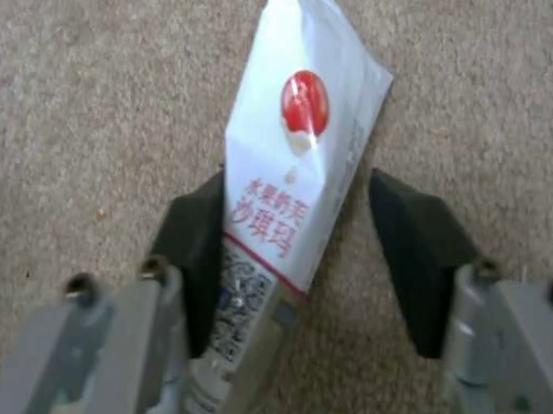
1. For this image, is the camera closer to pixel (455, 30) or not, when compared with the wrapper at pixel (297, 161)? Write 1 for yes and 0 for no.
0
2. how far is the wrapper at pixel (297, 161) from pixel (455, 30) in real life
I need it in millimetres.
89mm.
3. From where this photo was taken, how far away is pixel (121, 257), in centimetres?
14.0cm.
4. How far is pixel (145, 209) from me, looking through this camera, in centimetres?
14.3cm.
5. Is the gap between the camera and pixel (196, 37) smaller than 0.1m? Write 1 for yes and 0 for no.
0
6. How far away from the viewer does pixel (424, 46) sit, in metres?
0.143m.
